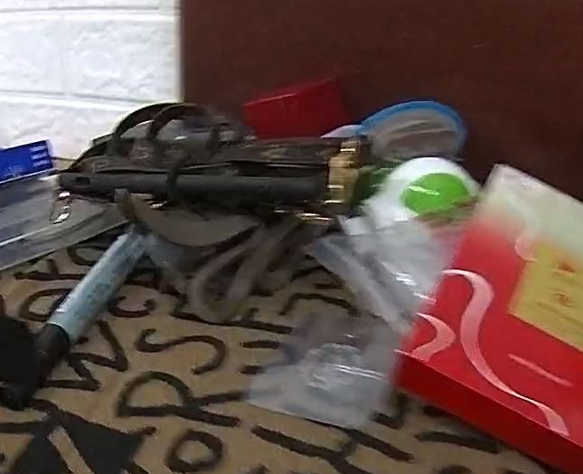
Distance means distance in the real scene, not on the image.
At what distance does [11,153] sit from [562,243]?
277 mm

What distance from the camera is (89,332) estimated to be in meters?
0.298

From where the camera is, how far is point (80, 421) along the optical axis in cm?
24.7

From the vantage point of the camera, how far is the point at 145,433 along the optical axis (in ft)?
0.794

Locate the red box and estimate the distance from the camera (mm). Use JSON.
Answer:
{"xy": [540, 327], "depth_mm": 248}

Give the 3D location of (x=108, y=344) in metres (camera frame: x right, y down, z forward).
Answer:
(-0.081, 0.047, 0.291)

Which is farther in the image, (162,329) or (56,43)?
(56,43)

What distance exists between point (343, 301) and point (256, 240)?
0.170 ft

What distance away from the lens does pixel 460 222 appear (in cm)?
32.1

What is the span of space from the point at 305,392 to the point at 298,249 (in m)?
0.095

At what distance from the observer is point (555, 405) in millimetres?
224

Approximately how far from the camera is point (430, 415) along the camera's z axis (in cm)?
25.4

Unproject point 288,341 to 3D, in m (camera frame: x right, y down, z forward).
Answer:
(-0.001, 0.045, 0.294)

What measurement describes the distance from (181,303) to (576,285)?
0.182 meters

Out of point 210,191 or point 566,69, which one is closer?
point 210,191

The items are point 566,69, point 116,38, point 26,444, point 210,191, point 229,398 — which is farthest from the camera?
point 116,38

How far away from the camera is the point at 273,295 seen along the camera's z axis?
1.083 feet

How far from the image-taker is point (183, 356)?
0.284 meters
